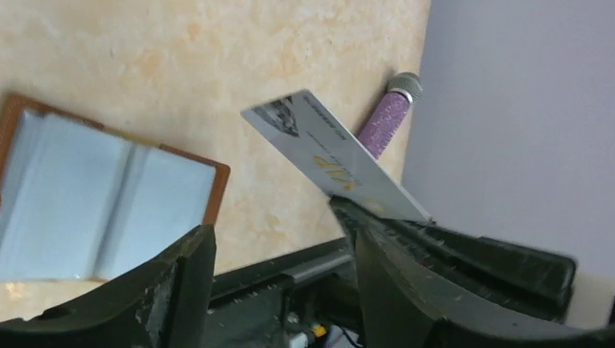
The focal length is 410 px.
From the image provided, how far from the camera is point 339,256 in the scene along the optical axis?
58.7 cm

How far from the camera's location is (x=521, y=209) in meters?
0.713

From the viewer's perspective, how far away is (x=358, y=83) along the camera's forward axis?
0.555m

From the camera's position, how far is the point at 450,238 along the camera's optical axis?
0.219 meters

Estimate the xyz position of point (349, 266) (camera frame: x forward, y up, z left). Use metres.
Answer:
(0.605, -0.136, -0.060)

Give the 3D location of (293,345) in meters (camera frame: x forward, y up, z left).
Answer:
(0.520, -0.219, 0.019)

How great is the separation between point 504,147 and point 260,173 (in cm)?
49.5

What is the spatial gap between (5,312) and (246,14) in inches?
11.14

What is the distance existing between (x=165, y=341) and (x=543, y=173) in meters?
0.736

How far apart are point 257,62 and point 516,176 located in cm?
53.2

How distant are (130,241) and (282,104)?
6.82 inches

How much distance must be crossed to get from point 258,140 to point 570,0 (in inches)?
22.73

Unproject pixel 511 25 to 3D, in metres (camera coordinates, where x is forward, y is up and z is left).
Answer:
(0.710, 0.247, -0.338)

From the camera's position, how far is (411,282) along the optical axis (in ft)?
0.305

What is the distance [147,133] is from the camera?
29.1 cm

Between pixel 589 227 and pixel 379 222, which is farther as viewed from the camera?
pixel 589 227

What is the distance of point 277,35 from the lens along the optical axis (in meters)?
0.398

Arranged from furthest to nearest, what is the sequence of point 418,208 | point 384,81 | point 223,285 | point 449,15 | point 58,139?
point 449,15
point 384,81
point 223,285
point 58,139
point 418,208

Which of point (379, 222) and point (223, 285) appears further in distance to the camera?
point (223, 285)

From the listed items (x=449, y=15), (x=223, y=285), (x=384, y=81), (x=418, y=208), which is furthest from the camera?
(x=449, y=15)

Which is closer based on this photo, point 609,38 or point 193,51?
point 193,51

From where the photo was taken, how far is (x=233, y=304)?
408 mm

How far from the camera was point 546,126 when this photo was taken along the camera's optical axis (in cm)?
68.9
